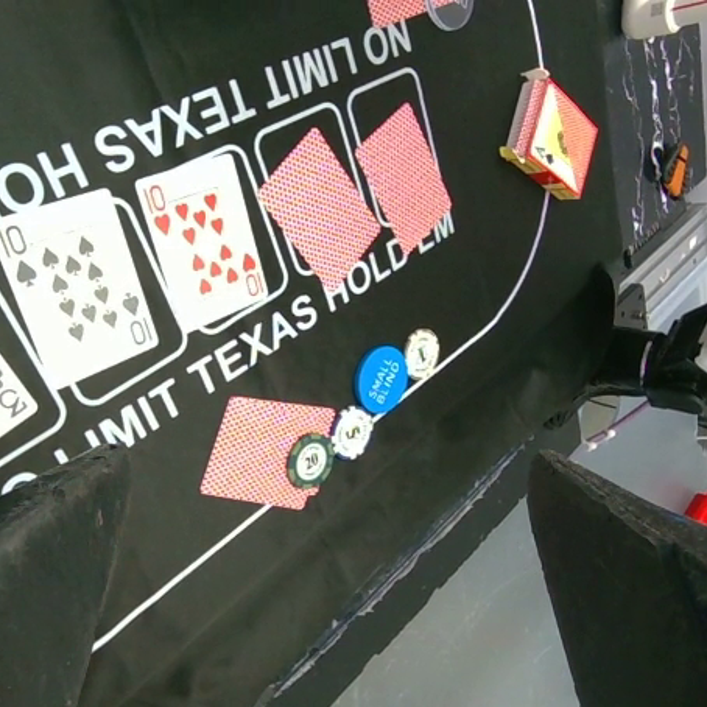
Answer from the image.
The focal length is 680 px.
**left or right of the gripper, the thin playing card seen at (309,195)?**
left

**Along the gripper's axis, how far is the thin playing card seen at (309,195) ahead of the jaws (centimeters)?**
about 28.0 cm

